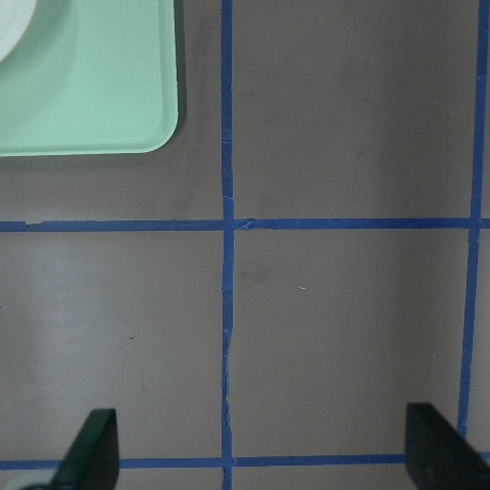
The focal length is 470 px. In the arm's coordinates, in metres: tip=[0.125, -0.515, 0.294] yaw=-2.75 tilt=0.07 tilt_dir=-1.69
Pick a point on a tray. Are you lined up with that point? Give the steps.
Tray: at (86, 86)
Going straight down, the gripper lands at: (229, 292)
Error right in the picture: about -0.125 m
Error up in the picture: about 0.193 m
Picture right, in the arm's axes = (cos(yaw), sin(yaw)) = (cos(-2.75), sin(-2.75)) = (-0.924, -0.382)
Picture up, in the arm's axes = (-sin(yaw), cos(yaw)) = (0.382, -0.924)
Move = error right * picture right + error up * picture up = -0.125 * (-0.924, -0.382) + 0.193 * (0.382, -0.924) = (0.189, -0.131) m
Goal = tip + move = (0.125, -0.515) + (0.189, -0.131) = (0.314, -0.646) m
Distance to move = sqrt(0.189^2 + (-0.131)^2) = 0.230 m
Lined up (within 0.02 m)? 0.230 >= 0.02, so no
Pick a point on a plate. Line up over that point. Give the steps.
Plate: at (0, 25)
Going straight down, the gripper lands at: (229, 292)
Error right in the picture: about -0.198 m
Error up in the picture: about 0.246 m
Picture right, in the arm's axes = (cos(yaw), sin(yaw)) = (cos(-2.75), sin(-2.75)) = (-0.924, -0.382)
Picture up, in the arm's axes = (-sin(yaw), cos(yaw)) = (0.382, -0.924)
Move = error right * picture right + error up * picture up = -0.198 * (-0.924, -0.382) + 0.246 * (0.382, -0.924) = (0.277, -0.152) m
Goal = tip + move = (0.125, -0.515) + (0.277, -0.152) = (0.402, -0.667) m
Distance to move = sqrt(0.277^2 + (-0.152)^2) = 0.316 m
Already lined up (within 0.02 m)? 0.316 >= 0.02, so no
